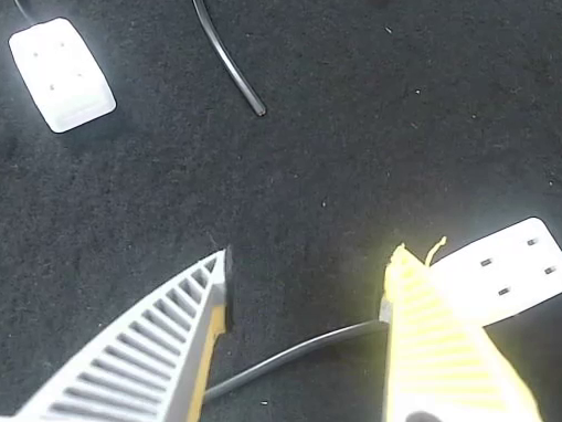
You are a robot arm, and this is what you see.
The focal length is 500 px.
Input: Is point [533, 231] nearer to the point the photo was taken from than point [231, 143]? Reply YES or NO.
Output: YES
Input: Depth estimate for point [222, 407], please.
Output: about 7.1 inches
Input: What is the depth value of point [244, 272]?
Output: about 7.9 inches
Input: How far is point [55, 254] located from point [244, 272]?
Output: about 2.9 inches
